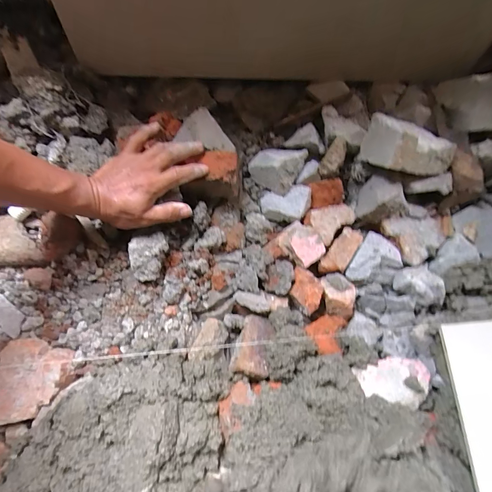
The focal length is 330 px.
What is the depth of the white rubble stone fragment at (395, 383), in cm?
41.0
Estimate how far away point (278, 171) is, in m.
0.468
